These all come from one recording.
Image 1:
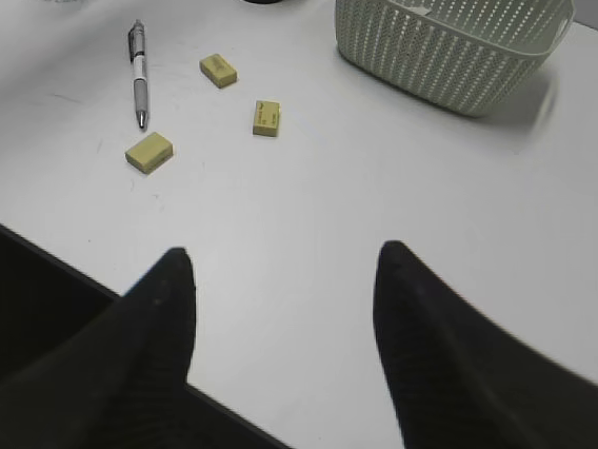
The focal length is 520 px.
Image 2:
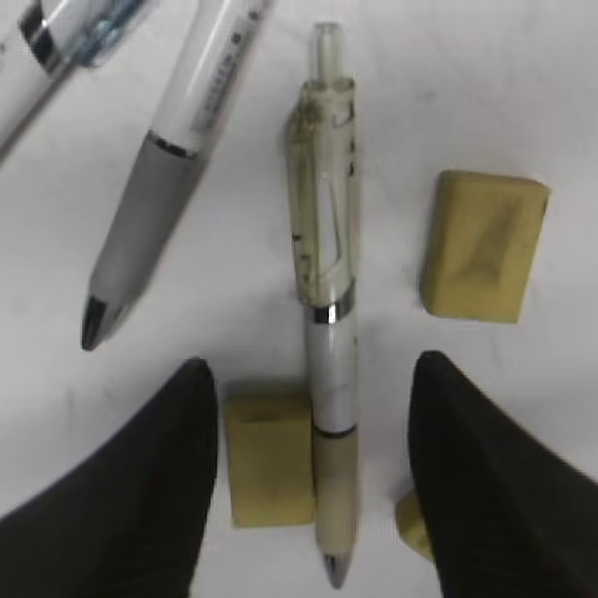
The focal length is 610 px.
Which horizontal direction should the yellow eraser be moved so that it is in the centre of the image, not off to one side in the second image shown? left
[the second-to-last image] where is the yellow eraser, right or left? left
